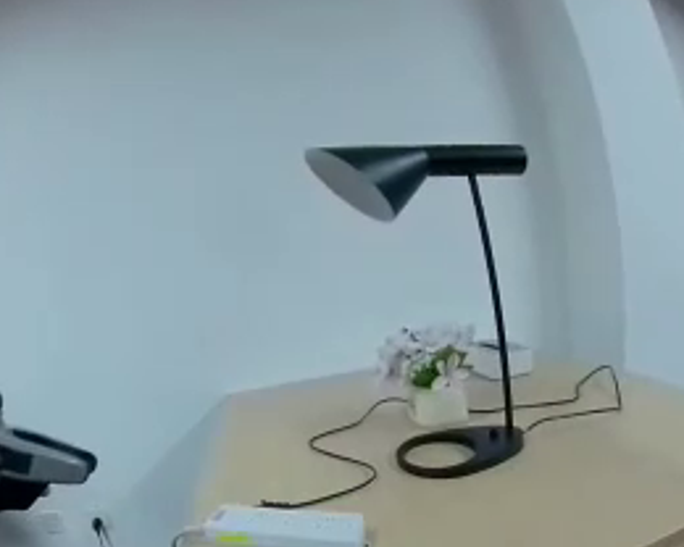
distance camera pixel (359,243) 129.4 cm
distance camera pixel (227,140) 122.9 cm
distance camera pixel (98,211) 112.4 cm
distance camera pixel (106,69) 115.4 cm
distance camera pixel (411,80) 137.0 cm
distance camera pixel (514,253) 141.0 cm
